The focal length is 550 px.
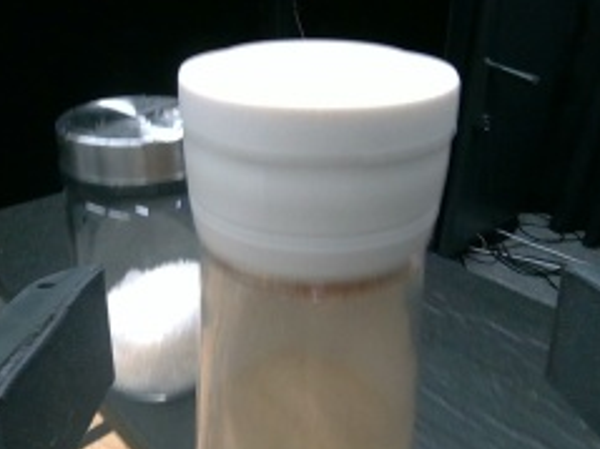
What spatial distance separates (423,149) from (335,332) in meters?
0.042

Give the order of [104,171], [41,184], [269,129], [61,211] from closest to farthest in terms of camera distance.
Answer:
1. [269,129]
2. [104,171]
3. [61,211]
4. [41,184]

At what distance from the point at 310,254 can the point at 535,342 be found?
0.177 m

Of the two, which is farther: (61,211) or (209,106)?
(61,211)

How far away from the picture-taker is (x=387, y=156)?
0.102 meters

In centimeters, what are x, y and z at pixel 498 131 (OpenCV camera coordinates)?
(56.0, -26.2, 158.5)

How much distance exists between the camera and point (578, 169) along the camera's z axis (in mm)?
1864

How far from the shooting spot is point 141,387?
0.678 ft

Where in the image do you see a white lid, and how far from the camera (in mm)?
(320, 169), 101 mm

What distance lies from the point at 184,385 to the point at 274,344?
0.348 feet

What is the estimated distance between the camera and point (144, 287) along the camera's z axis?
188mm

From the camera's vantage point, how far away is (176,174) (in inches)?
7.12

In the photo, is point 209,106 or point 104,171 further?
point 104,171

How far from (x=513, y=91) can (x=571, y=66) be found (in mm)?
366

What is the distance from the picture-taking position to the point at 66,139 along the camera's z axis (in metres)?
0.183

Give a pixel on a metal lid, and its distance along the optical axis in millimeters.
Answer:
[116, 151], 176 millimeters

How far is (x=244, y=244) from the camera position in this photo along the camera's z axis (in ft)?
0.362

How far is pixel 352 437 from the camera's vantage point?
12.6cm

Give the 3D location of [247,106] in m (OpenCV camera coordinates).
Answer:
(-0.010, -0.021, 0.099)
